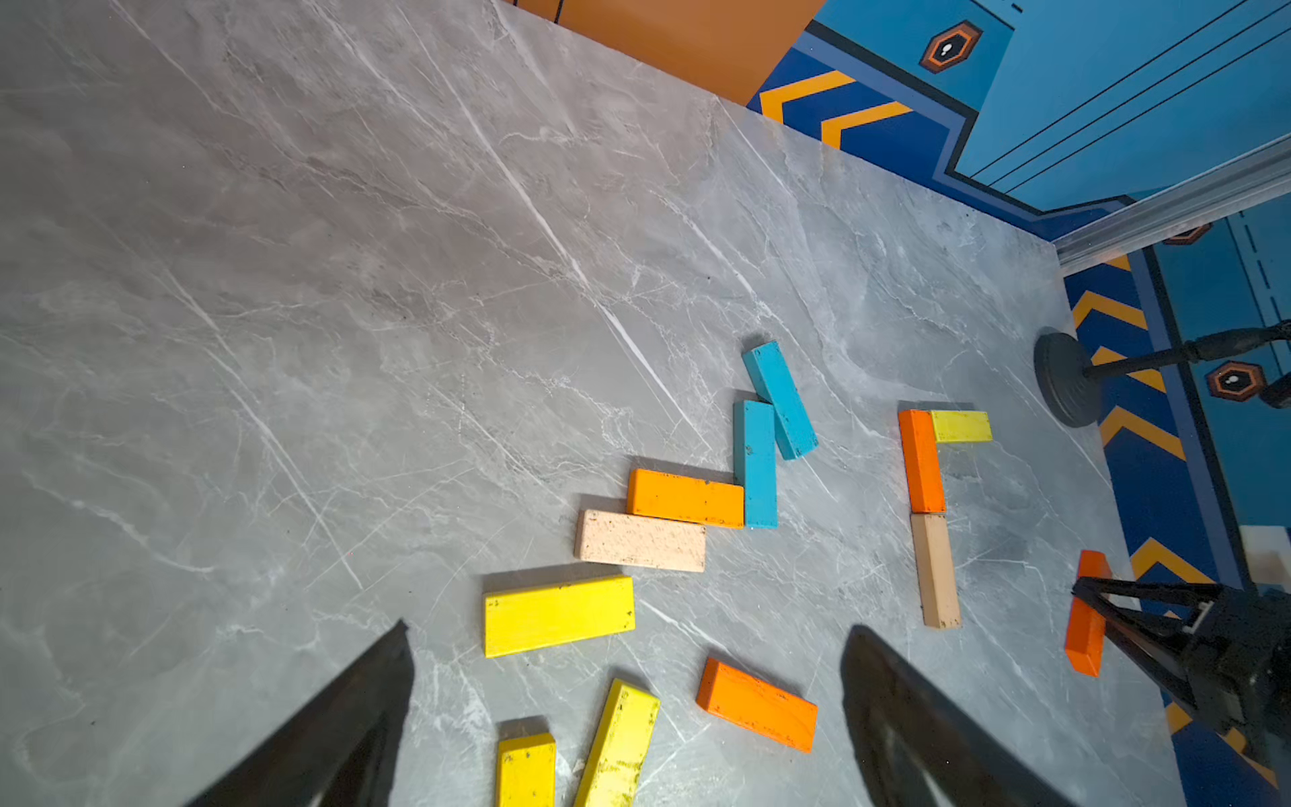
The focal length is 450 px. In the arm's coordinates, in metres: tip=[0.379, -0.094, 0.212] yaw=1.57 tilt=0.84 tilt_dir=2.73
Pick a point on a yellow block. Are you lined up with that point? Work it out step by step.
Yellow block: pixel (531, 617)
Spot straight below the gripper: (497, 579)
Error right in the picture ≈ 0.017 m
Error up in the picture ≈ -0.018 m
Picture right, in the arm's axes = (cos(yaw), sin(yaw)) = (cos(1.57), sin(1.57)) = (0.001, 1.000)
Picture up, in the arm's axes = (-sin(yaw), cos(yaw)) = (-1.000, 0.001)
Move = error right × picture right + error up × picture up = 0.017 × (0.001, 1.000) + (-0.018) × (-1.000, 0.001) = (0.018, 0.017) m
Goal = tip + move = (0.379, -0.094) + (0.018, 0.017) = (0.397, -0.077) m
Length of the move = √(0.018² + 0.017²) = 0.025 m
Lined up (within 0.02 m)? 0.025 ≥ 0.02, so no
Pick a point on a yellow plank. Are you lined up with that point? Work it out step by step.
Yellow plank: pixel (526, 758)
Spot straight below the gripper: (497, 579)
Error right in the picture ≈ 0.019 m
Error up in the picture ≈ -0.083 m
Picture right, in the arm's axes = (cos(yaw), sin(yaw)) = (cos(1.57), sin(1.57)) = (0.001, 1.000)
Picture up, in the arm's axes = (-sin(yaw), cos(yaw)) = (-1.000, 0.001)
Move = error right × picture right + error up × picture up = 0.019 × (0.001, 1.000) + (-0.083) × (-1.000, 0.001) = (0.083, 0.019) m
Goal = tip + move = (0.379, -0.094) + (0.083, 0.019) = (0.462, -0.075) m
Length of the move = √(0.083² + 0.019²) = 0.085 m
Lined up (within 0.02 m)? 0.085 ≥ 0.02, so no
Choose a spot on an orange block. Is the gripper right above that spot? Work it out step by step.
Orange block: pixel (741, 699)
Spot straight below the gripper: (497, 579)
Error right in the picture ≈ 0.158 m
Error up in the picture ≈ -0.073 m
Picture right, in the arm's axes = (cos(yaw), sin(yaw)) = (cos(1.57), sin(1.57)) = (0.001, 1.000)
Picture up, in the arm's axes = (-sin(yaw), cos(yaw)) = (-1.000, 0.001)
Move = error right × picture right + error up × picture up = 0.158 × (0.001, 1.000) + (-0.073) × (-1.000, 0.001) = (0.073, 0.158) m
Goal = tip + move = (0.379, -0.094) + (0.073, 0.158) = (0.452, 0.064) m
Length of the move = √(0.073² + 0.158²) = 0.174 m
Lined up (within 0.02 m)? 0.174 ≥ 0.02, so no
